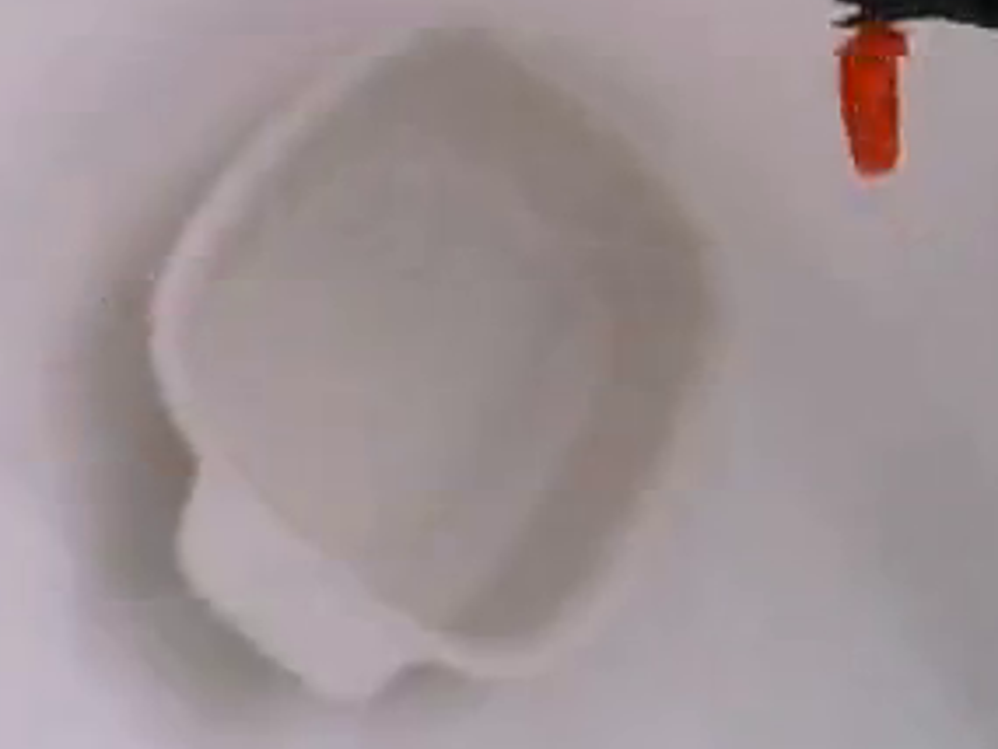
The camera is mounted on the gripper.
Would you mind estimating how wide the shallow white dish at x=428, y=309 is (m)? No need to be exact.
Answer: 0.15 m
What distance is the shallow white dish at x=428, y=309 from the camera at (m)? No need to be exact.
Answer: 0.42 m
